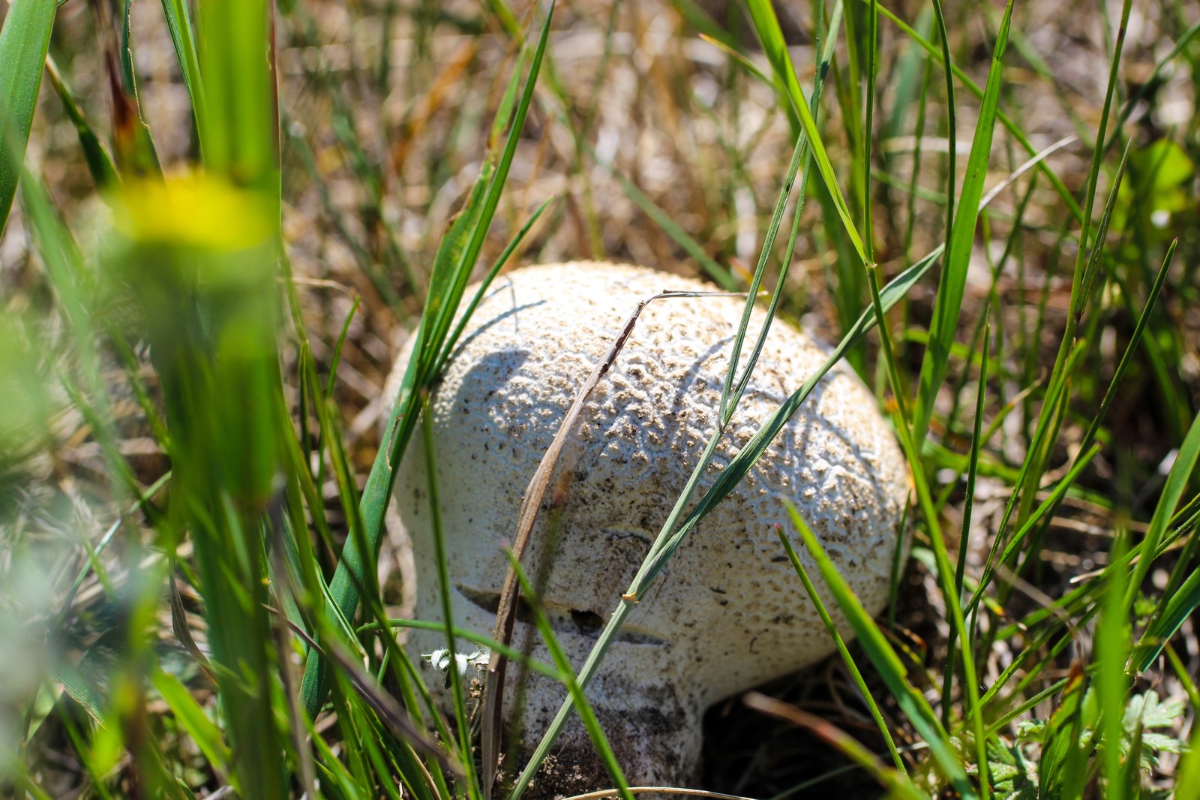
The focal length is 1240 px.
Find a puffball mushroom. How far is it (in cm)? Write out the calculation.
Location: (634, 496)
Edge pixels: (529, 269), (731, 694)
Apparent span = √((731 − 529)² + (694 − 269)²) = 471 px
Actual span ≈ 10.0 cm
Depth = focal length × actual span ÷ apparent span = 1240 × 10.0 ÷ 471 = 26.3 cm
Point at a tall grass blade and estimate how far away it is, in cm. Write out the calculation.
Location: (888, 666)
Edge pixels: (797, 514), (972, 795)
Apparent span = √((972 − 797)² + (795 − 514)²) = 331 px
Actual span ≈ 5.3 cm
Depth = focal length × actual span ÷ apparent span = 1240 × 5.3 ÷ 331 = 19.9 cm
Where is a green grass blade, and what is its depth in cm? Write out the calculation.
Location: (711, 501)
Edge pixels: (514, 799), (936, 251)
Apparent span = √((936 − 514)² + (799 − 251)²) = 692 px
Actual span ≈ 13.0 cm
Depth = focal length × actual span ÷ apparent span = 1240 × 13.0 ÷ 692 = 23.3 cm
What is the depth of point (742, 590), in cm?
26.1
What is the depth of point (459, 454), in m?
0.27
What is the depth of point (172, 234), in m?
0.13
